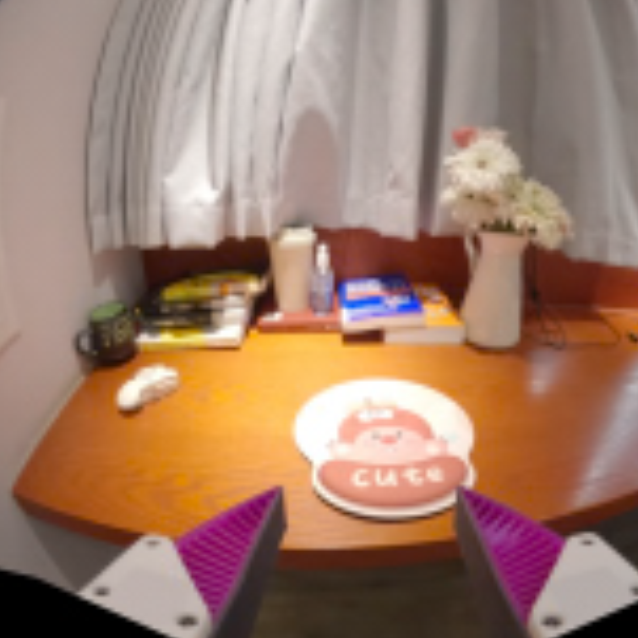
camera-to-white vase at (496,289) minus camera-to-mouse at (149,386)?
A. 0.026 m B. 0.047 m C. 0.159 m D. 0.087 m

D

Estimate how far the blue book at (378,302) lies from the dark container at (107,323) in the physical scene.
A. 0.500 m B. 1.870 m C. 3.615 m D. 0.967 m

A

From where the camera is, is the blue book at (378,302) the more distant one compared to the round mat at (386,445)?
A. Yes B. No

A

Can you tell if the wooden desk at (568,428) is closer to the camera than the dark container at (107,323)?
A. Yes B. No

A

